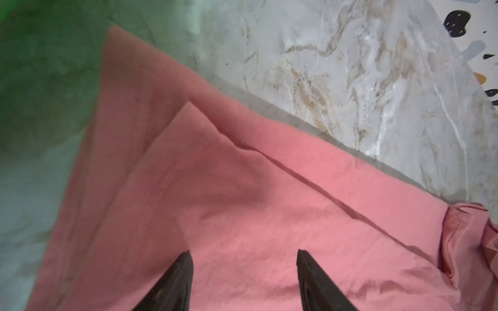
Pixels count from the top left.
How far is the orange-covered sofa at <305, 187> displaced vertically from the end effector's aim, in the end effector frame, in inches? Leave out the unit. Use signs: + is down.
Not in the image
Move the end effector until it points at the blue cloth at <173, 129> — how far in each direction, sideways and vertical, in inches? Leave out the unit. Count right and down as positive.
Not visible
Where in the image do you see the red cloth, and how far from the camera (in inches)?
<242, 188>, 4.6 inches
